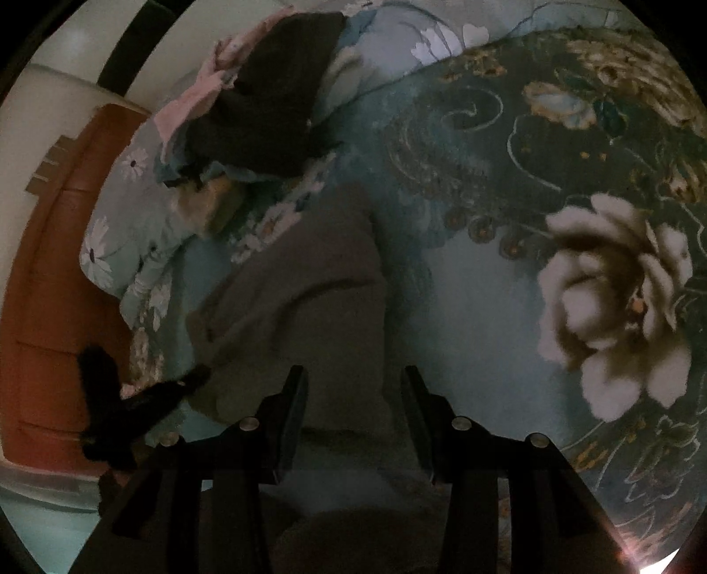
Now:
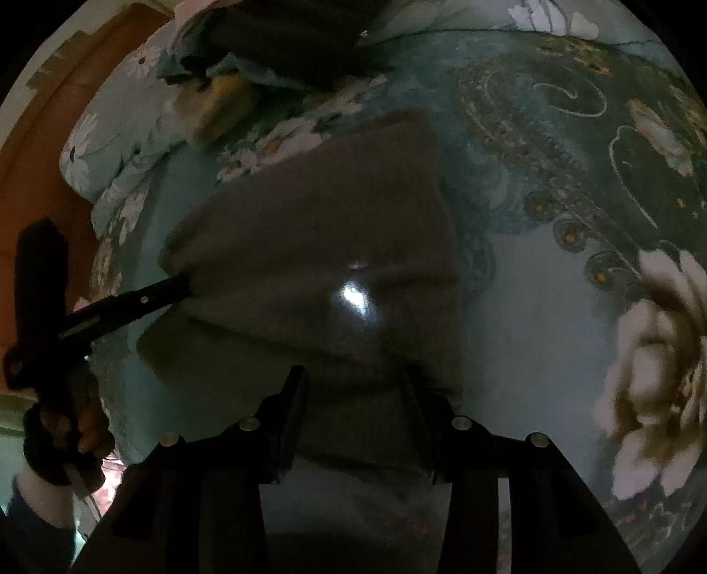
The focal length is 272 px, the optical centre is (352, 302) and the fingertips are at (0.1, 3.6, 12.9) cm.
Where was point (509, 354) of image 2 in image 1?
[455, 333]
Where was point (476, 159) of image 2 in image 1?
[405, 201]
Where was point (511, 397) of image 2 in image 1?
[467, 365]
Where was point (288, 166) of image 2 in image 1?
[280, 241]
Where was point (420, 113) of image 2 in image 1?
[361, 179]
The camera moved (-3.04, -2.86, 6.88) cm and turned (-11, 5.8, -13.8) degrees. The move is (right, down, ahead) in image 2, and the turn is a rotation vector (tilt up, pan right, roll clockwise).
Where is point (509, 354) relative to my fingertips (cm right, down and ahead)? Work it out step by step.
Same point in image 1: (455, 333)
Lens distortion: too large to triangulate
Estimated depth: about 12.4 cm
Right of the camera: about 8.2 cm
Down from the camera: about 2.7 cm
Offset = (right, down, depth) - fingertips = (8.2, 2.7, 12.4) - (0.1, 3.6, 12.9) = (8.1, -0.9, -0.5) cm
Between the fingers? no
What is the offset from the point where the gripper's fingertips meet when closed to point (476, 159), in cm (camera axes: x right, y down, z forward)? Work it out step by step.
Same point in image 1: (405, 201)
Lens distortion: too large to triangulate
Estimated depth: about 14.9 cm
Right of the camera: about 8.3 cm
Down from the camera: about -9.6 cm
Offset = (right, down, depth) - fingertips = (8.3, -9.6, 14.9) - (0.1, 3.6, 12.9) = (8.2, -13.2, 2.0) cm
Between the fingers? no
